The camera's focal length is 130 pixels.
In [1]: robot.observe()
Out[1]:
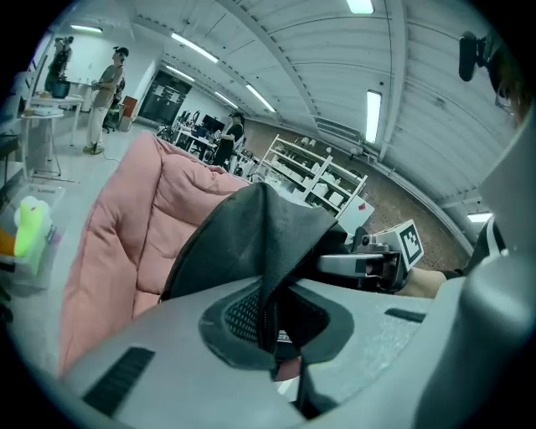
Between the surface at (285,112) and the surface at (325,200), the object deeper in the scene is the surface at (285,112).
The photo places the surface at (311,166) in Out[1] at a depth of 338 cm.
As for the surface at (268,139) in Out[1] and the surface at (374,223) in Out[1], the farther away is the surface at (268,139) in Out[1].
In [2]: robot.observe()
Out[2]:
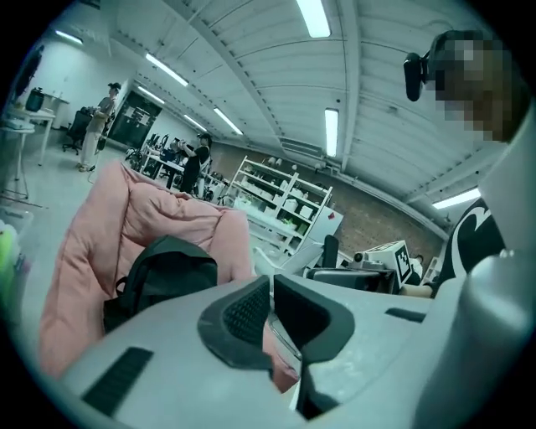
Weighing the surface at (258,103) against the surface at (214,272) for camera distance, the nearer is the surface at (214,272).
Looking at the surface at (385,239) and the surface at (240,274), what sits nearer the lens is the surface at (240,274).
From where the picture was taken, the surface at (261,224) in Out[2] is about 142 cm away.
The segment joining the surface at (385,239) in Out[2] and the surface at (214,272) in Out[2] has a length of 420 cm.
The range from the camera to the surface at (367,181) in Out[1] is 289 cm.
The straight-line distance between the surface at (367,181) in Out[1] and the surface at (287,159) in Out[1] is 239 cm.
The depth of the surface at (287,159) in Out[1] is 371 cm.
